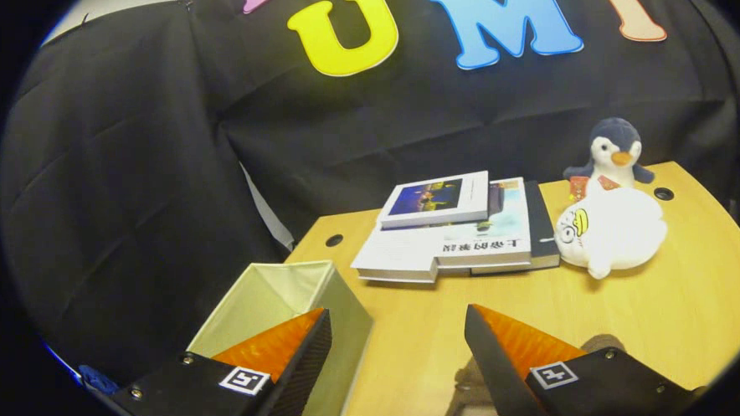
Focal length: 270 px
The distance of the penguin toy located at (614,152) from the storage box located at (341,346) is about 56 cm.
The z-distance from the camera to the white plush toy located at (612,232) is 28 cm.
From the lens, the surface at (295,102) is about 81 cm away.
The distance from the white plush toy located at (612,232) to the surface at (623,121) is 23 cm.
